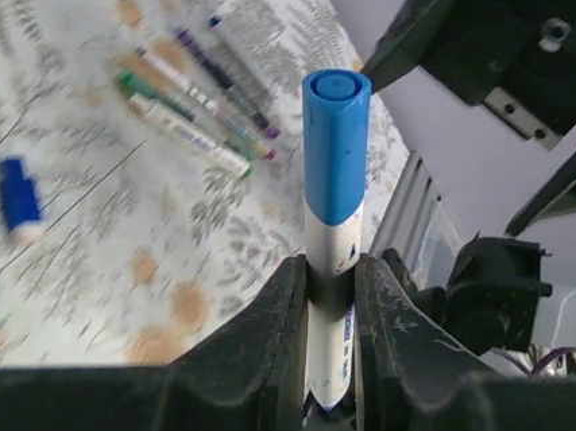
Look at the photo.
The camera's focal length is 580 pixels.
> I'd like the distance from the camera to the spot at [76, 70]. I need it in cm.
33.7 centimetres.
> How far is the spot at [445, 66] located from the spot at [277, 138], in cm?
22.4 centimetres.
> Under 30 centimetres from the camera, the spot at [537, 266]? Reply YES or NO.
NO.
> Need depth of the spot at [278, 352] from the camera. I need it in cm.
8.6 centimetres.
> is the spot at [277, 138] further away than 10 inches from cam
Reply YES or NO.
YES.
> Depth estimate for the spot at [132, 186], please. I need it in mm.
345 millimetres.
